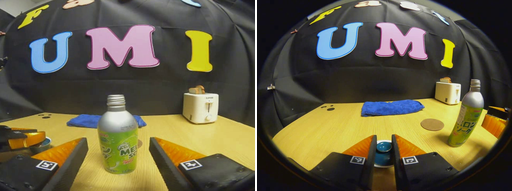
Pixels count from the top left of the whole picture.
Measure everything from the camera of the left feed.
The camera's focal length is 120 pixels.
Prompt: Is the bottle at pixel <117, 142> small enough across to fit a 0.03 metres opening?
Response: No

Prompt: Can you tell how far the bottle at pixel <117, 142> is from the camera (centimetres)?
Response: 16.8

